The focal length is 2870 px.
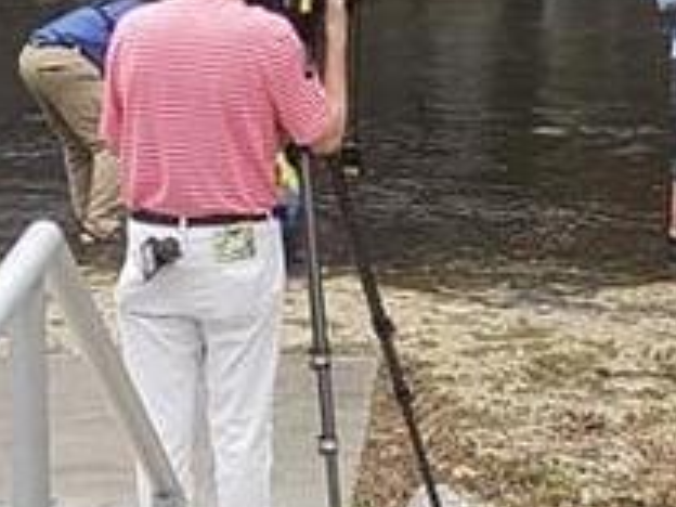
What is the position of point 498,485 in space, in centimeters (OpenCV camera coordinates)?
(44, 63, 783)

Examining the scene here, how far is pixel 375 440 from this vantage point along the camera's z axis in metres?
8.23

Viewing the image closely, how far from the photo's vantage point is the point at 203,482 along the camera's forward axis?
6.75m

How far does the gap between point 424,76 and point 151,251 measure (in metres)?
12.2

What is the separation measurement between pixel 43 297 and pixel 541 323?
657cm

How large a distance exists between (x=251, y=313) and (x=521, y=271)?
19.8 feet

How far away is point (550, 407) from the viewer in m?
8.80

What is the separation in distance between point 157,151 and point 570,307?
531 centimetres

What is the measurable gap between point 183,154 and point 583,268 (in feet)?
20.4

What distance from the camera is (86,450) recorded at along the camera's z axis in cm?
795

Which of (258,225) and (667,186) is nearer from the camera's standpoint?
(258,225)

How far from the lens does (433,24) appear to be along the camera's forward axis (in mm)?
20571

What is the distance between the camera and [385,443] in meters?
8.22

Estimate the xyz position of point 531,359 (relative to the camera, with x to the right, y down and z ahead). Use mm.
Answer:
(651, 356, 9690)

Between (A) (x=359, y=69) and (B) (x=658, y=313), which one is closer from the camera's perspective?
(B) (x=658, y=313)

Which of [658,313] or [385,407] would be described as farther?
[658,313]

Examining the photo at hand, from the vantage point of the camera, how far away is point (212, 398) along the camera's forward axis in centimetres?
599

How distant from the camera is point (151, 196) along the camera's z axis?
233 inches

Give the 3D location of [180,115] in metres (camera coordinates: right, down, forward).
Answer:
(-0.32, -0.28, 5.87)

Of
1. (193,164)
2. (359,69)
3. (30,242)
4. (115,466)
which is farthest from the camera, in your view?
(359,69)

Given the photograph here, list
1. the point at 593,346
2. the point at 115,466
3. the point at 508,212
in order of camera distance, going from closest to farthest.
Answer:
the point at 115,466 < the point at 593,346 < the point at 508,212

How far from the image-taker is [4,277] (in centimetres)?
389

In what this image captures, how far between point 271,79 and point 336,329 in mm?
4138
